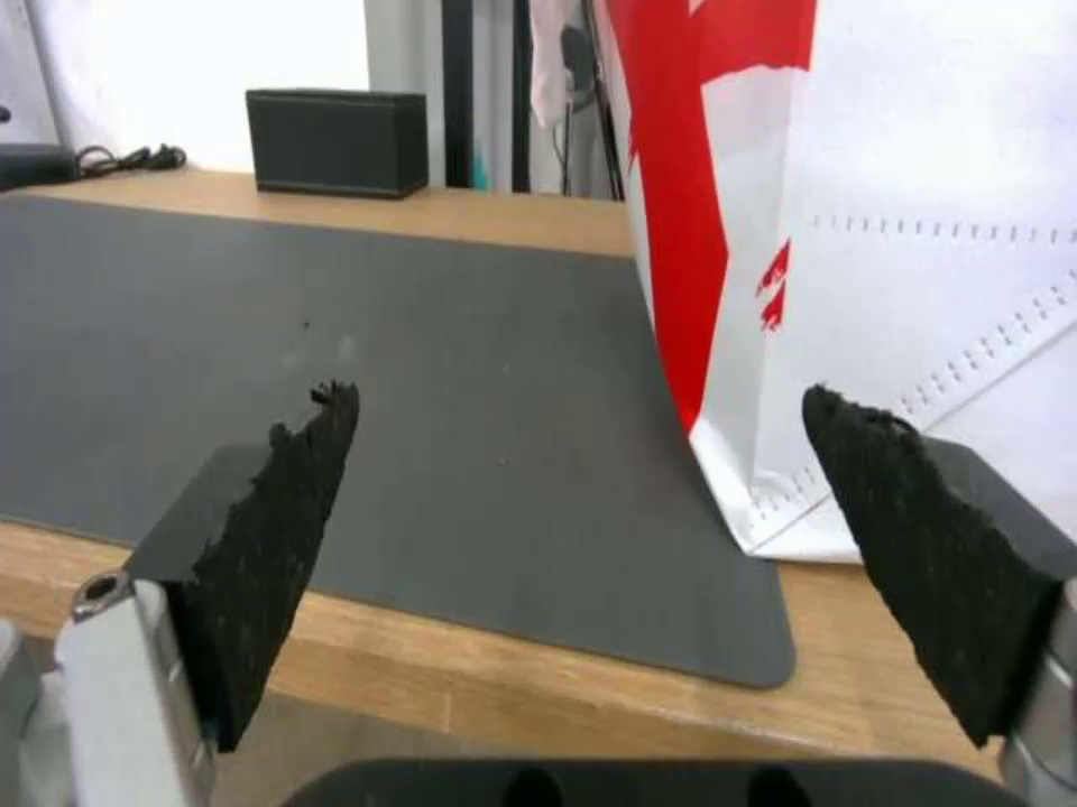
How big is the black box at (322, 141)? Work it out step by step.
Actual size ≈ 22.8 cm
Edge pixels: (252, 139), (427, 146)
Apparent size = √((427 - 252)² + (146 - 139)²) = 175 px
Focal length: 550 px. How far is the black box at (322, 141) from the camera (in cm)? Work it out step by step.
Distance from the camera = focal length · actual size / apparent size = 550 · 22.8 / 175 = 71.7 cm
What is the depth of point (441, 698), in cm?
19.1
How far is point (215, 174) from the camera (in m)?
0.836
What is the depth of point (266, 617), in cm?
9.2
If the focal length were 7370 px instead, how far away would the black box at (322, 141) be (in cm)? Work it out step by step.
Distance from the camera = focal length · actual size / apparent size = 7370 · 22.8 / 175 = 960.2 cm
